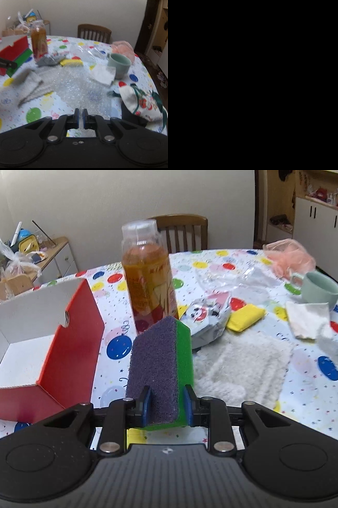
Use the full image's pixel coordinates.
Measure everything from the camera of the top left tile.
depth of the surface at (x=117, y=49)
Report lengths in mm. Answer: 441
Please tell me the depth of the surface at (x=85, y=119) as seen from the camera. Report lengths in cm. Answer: 10.7
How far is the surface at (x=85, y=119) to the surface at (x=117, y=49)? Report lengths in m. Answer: 0.429
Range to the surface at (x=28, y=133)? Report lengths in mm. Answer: 57
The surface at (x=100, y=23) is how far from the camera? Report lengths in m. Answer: 1.069
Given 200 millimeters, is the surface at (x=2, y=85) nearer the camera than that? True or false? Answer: False.
